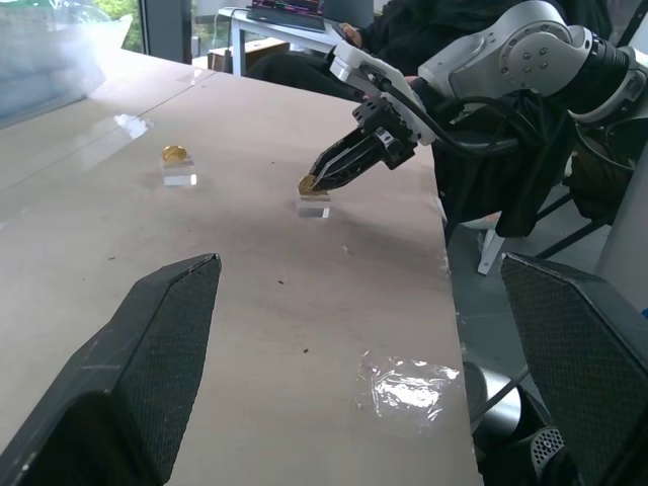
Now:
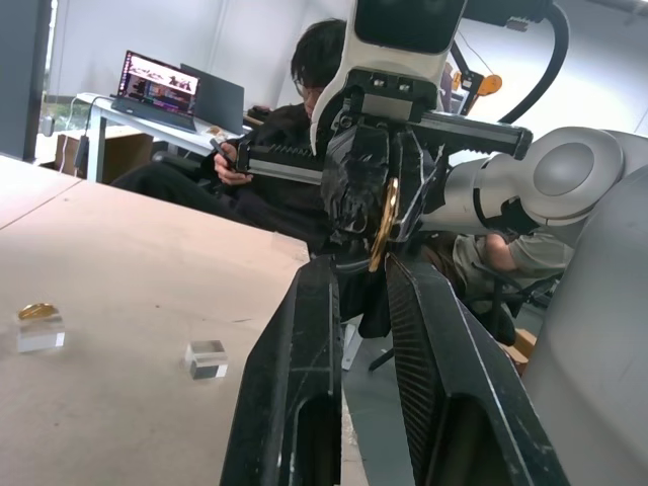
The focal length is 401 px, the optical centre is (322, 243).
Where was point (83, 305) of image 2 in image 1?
[213, 158]
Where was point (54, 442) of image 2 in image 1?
[187, 241]
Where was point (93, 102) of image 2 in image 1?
[232, 15]
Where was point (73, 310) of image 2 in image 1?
[205, 161]
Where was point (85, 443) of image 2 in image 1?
[209, 244]
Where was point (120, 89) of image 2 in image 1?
[255, 0]
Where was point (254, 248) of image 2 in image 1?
hidden
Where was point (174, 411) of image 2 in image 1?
[280, 234]
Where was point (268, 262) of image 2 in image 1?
hidden
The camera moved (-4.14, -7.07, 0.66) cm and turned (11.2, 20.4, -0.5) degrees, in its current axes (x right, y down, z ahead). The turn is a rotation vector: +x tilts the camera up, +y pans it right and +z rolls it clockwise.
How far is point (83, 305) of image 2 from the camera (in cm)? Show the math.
Match in image 1: (213, 158)
Lens distortion: small
With the camera's turn undone = (213, 158) rotated by (-11.2, -20.4, 0.5) degrees = (41, 229)
Shift in y = 229 - 305 = -76 px
Pixels from centre = 229 - 243 = -14 px
Depth = (focal length * move down - pixels from centre * move ahead) / shift = (401 * (-7.07) - (-14) * 0.66) / (-76) = (-2835.07 - (-9.24)) / (-76) = -2825.83 / (-76) = 37.2 cm
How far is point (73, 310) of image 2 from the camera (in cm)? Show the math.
Match in image 1: (205, 161)
Lens distortion: small
With the camera's turn undone = (205, 161) rotated by (-11.2, -20.4, 0.5) degrees = (29, 232)
Shift in y = 232 - 310 = -78 px
Pixels from centre = 232 - 243 = -11 px
Depth = (focal length * move down - pixels from centre * move ahead) / shift = (401 * (-7.07) - (-11) * 0.66) / (-78) = (-2835.07 - (-7.26)) / (-78) = -2827.81 / (-78) = 36.3 cm
